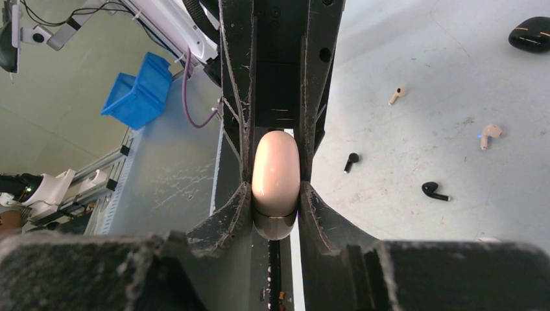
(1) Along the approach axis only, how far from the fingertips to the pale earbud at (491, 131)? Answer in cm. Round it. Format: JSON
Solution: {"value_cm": 14}
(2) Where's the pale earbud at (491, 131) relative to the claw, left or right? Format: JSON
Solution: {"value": "right"}
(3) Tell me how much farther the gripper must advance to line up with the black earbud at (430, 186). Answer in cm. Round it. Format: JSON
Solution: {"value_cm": 10}
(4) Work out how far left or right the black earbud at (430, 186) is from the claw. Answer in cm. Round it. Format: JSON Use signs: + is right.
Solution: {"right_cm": 18}
